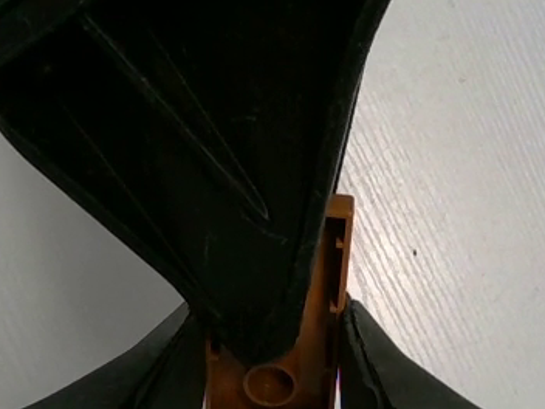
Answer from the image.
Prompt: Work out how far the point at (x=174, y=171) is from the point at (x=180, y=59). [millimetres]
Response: 20 millimetres

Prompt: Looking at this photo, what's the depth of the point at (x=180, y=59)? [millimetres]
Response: 104 millimetres

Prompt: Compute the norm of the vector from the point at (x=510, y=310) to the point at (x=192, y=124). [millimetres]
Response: 247 millimetres

